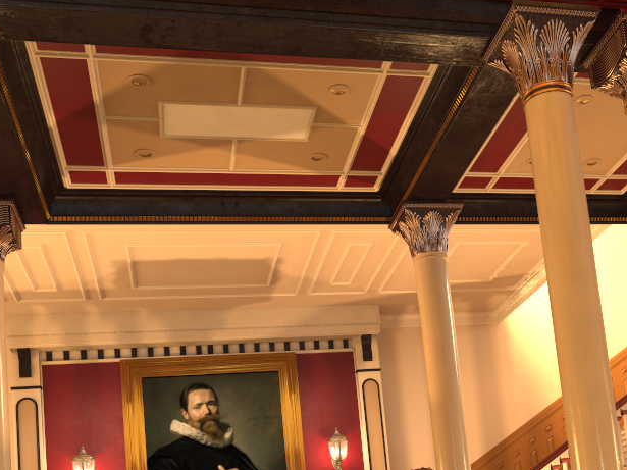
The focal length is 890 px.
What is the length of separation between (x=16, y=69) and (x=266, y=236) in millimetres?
4199

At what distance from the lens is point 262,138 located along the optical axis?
8697 millimetres

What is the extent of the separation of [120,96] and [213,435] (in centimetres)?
657

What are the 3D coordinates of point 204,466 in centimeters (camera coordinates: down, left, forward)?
(334, 161, 1298)

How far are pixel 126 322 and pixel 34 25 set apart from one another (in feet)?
23.8

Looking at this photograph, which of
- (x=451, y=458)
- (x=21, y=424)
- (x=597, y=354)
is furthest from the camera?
(x=21, y=424)

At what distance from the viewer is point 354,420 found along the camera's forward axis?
13575mm

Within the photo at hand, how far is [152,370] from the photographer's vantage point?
13.4 metres

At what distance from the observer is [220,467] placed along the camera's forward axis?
13.0 metres

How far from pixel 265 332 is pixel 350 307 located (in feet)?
4.45

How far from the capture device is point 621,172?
9.85 metres

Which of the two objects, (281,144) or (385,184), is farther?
(385,184)

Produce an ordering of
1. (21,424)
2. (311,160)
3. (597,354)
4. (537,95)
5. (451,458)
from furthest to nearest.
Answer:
(21,424)
(311,160)
(451,458)
(537,95)
(597,354)

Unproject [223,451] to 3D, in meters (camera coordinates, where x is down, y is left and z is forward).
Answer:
(3.15, 1.34, 13.10)

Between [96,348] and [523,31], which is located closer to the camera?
[523,31]

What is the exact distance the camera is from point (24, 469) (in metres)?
12.6

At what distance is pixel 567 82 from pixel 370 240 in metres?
5.20

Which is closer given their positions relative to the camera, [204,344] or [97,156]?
[97,156]

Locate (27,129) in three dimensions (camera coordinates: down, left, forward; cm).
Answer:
(-79, 231, 808)

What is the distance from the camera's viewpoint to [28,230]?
414 inches

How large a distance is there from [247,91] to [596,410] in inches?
160

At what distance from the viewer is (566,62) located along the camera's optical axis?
6.54m

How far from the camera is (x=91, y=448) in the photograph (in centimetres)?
1289
